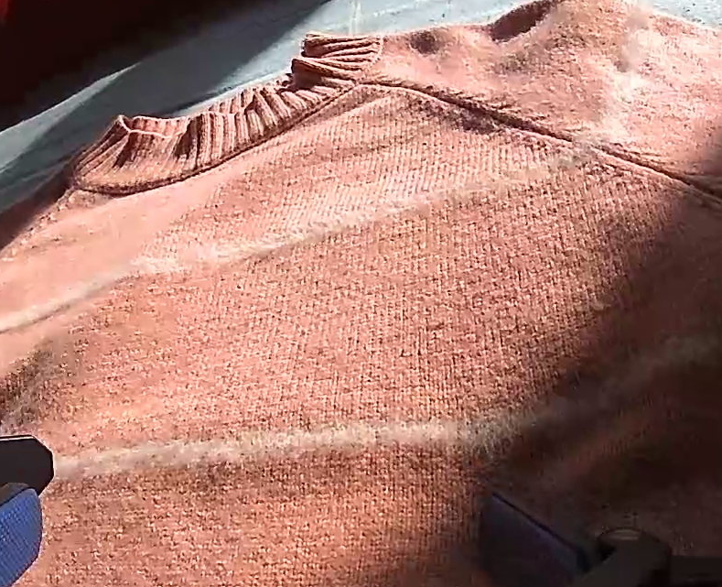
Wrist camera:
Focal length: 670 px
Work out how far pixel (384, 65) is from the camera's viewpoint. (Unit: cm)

32.7cm

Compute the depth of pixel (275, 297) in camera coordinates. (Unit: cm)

22.6cm

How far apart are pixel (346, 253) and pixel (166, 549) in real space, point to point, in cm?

11.2cm

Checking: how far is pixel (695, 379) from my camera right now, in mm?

145mm

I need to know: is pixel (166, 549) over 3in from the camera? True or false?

true

